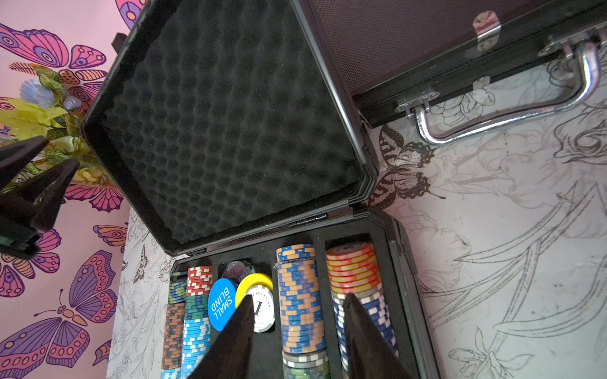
| jaw alignment to the shiny metal handle at column 525, row 113 | right by 16.3 centimeters, up by 6.3 centimeters |
| tool tip to the shiny metal handle at column 525, row 113 along axis | 9.8 centimeters |
